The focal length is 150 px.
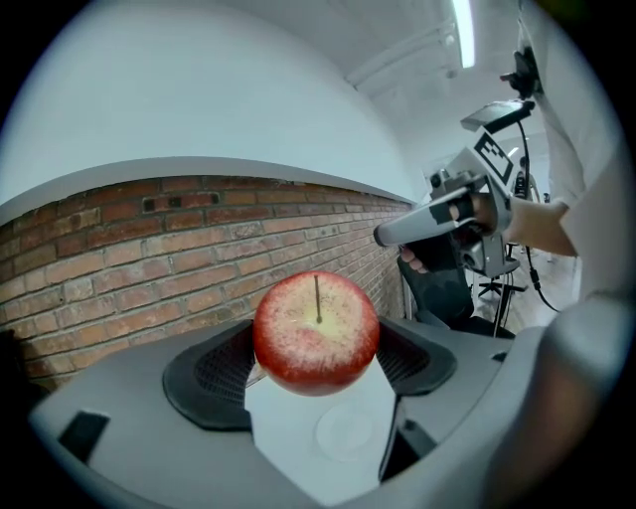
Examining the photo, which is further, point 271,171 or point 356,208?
point 356,208

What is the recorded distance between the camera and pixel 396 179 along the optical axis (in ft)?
4.659

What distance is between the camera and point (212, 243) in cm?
38.0

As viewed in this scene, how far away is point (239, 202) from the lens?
1.471 feet

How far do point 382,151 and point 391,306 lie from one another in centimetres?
147.1

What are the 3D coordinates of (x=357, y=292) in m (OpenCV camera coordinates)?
(0.023, 0.024, 0.080)

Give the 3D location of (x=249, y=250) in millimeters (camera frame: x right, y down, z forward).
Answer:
(-209, -2, 458)

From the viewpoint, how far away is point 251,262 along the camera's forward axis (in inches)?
18.03

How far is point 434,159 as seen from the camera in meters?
2.097

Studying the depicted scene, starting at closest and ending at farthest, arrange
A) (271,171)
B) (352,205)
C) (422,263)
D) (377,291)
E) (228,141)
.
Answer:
1. (422,263)
2. (228,141)
3. (271,171)
4. (352,205)
5. (377,291)

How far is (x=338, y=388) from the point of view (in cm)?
5.8

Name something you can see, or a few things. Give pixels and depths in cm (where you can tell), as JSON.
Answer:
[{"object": "apple", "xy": [316, 334], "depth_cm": 6.3}, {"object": "white plate", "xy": [342, 433]}]

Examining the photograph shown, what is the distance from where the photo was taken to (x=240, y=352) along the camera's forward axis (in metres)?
0.062

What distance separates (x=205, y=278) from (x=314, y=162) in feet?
1.748

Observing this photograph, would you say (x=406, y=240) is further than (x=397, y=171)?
No

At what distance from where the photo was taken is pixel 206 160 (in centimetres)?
27.8

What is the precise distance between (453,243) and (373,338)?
0.513ft

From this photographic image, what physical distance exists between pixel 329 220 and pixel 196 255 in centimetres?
58.8
